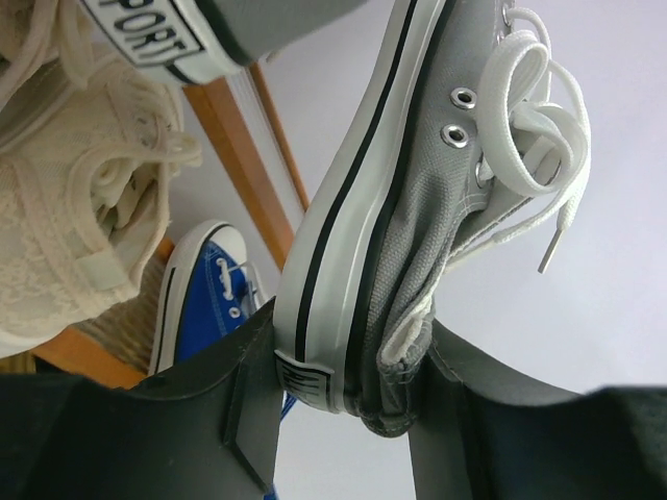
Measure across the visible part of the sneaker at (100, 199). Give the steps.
True span ≈ 11.5 cm
Opposite edges: (100, 48), (100, 313)
Apparent span = 313 - 48 = 265 px
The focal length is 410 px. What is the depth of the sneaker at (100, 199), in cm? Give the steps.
Depth = focal length · true span / apparent span = 410 · 11.5 / 265 = 17.8 cm
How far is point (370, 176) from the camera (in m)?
0.12
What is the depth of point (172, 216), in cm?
41.3
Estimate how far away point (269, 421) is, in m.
0.10
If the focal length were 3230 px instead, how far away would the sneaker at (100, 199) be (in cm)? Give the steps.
Depth = focal length · true span / apparent span = 3230 · 11.5 / 265 = 140.2 cm
